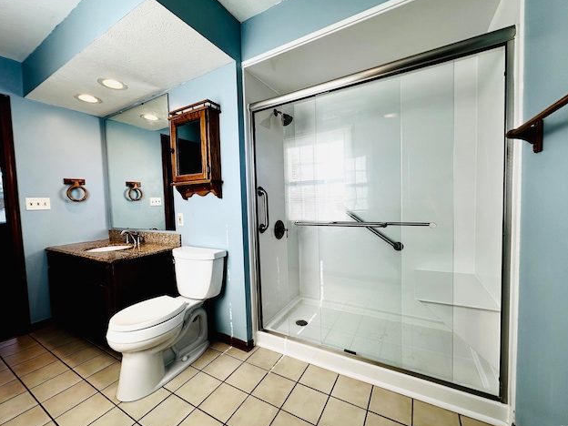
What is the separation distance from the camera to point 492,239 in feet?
4.89

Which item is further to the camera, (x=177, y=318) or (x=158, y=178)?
(x=158, y=178)

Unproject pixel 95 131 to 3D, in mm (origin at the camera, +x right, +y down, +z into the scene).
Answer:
(-2064, -889, 2461)

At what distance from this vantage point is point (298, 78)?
1916 millimetres

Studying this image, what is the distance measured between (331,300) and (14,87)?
11.4 feet

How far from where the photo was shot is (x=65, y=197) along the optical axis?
2.26m

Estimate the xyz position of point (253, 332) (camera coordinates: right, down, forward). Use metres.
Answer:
(-0.24, 0.96, 1.80)

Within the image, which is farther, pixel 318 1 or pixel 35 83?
pixel 35 83

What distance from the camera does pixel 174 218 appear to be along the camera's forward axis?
81.8 inches

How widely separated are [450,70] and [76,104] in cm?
332

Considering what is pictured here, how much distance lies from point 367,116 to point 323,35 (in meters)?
0.83

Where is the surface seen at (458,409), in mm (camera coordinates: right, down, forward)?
(924, 1040, 1200)

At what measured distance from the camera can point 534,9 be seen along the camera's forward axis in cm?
88

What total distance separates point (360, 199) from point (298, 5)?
149 centimetres

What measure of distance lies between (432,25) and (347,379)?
2.23 m

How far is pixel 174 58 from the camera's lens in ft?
5.14

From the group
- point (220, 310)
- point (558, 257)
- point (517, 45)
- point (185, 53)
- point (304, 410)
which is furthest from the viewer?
point (220, 310)

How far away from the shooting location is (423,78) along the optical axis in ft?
5.92

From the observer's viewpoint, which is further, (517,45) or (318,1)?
(318,1)

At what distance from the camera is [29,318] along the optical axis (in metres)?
2.04

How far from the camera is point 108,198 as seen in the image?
2551 mm

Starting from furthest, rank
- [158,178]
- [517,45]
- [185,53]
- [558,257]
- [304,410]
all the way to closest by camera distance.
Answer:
[158,178]
[185,53]
[304,410]
[517,45]
[558,257]

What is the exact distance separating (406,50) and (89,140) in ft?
10.1
